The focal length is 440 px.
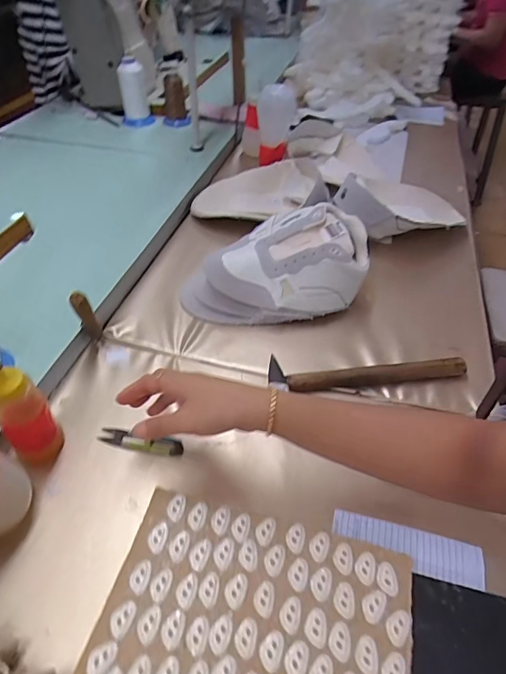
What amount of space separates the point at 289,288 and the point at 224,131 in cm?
57.9

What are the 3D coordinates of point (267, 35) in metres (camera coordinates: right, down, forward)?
(0.052, -1.102, 1.618)

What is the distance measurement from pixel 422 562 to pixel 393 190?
2.087 ft

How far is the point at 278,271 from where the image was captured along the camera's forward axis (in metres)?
0.62

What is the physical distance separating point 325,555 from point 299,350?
0.27 meters

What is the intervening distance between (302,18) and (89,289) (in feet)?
3.69

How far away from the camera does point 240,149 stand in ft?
3.36

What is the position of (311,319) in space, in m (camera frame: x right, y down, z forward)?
(0.083, -0.025, 0.630)

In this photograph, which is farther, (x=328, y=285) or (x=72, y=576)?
(x=328, y=285)

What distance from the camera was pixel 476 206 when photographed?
2156 millimetres

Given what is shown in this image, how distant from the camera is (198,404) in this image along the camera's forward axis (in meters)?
0.39

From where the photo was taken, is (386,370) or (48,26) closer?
(386,370)

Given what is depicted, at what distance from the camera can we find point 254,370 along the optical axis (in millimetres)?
584

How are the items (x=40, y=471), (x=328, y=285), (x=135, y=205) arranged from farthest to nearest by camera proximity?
(x=135, y=205)
(x=328, y=285)
(x=40, y=471)

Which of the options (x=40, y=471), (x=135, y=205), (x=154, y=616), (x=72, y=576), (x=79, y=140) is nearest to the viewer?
(x=154, y=616)

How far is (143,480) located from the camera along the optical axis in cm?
46.8

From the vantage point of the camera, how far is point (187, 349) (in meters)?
0.61

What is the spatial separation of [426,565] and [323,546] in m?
0.11

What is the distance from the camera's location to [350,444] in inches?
15.49

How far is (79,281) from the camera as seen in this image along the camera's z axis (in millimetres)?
1217

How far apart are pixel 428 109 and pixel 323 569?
4.161 ft

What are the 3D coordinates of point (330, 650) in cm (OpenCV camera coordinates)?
(6.1, 24.4, 34.6)

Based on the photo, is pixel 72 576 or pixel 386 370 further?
pixel 386 370
